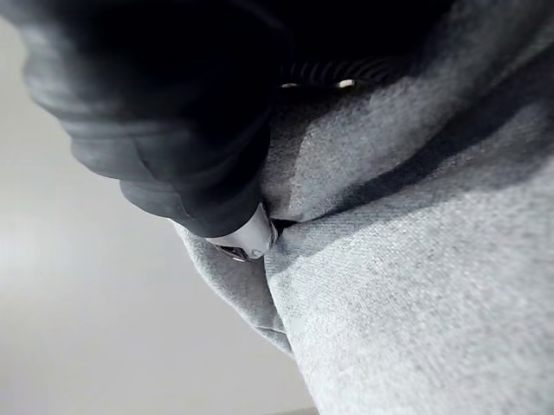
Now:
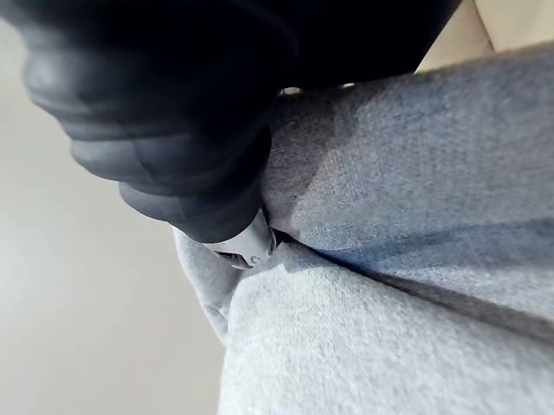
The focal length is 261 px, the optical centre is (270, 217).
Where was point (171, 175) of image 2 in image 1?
on the gripper
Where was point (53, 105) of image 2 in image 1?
on the gripper
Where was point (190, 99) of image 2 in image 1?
on the gripper
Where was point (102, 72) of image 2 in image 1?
on the gripper
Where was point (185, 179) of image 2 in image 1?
on the gripper
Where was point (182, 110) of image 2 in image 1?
on the gripper
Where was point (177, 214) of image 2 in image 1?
on the gripper
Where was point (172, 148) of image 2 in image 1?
on the gripper
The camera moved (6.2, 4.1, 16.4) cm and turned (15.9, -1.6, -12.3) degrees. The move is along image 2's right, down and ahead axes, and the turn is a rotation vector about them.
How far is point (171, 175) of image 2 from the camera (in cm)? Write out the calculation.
Same point in image 1: it moves with the camera, so can't triangulate
Estimated depth ≈ 6.5 cm
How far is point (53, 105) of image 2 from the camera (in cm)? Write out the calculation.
Same point in image 1: it moves with the camera, so can't triangulate
Estimated depth ≈ 5.2 cm
